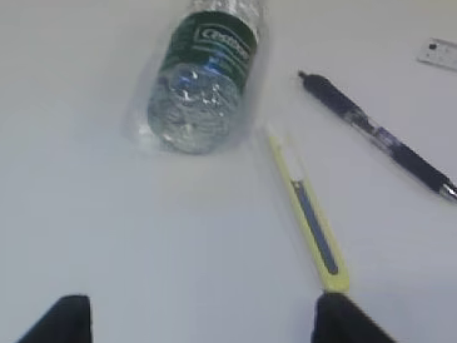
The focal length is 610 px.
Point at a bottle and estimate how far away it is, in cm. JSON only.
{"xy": [195, 108], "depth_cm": 38.5}
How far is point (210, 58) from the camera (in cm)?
39.1
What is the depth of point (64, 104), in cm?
44.9
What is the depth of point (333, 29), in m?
0.49
